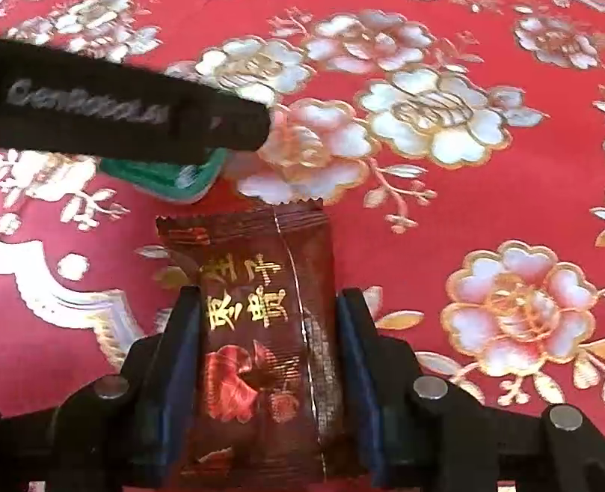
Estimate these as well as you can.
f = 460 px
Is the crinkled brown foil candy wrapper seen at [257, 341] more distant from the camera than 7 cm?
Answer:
yes
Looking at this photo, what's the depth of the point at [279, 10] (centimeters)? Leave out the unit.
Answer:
23
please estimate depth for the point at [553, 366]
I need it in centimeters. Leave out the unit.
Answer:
12
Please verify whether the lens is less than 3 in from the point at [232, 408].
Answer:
no
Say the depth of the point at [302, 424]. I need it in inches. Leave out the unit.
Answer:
4
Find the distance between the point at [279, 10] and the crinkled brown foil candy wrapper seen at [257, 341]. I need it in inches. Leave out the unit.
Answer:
8
